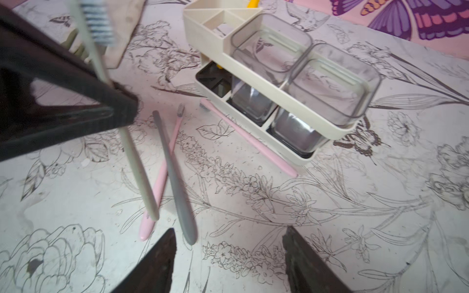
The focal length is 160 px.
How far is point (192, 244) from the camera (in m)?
0.196
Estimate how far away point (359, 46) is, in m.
0.362
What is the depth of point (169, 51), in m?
0.330
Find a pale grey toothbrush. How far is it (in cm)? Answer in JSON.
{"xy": [88, 11], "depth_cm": 8.3}
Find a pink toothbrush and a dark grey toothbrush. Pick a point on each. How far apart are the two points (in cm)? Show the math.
Pink toothbrush: pixel (281, 163), depth ~ 23.5 cm
Dark grey toothbrush: pixel (183, 205), depth ~ 20.8 cm
Gap across the image ~ 14.0 cm
Depth gap = 23.5 - 20.8 = 2.7 cm
Total distance = sqrt(gap across the image**2 + depth gap**2) = sqrt(14.0**2 + 2.7**2) = 14.3 cm
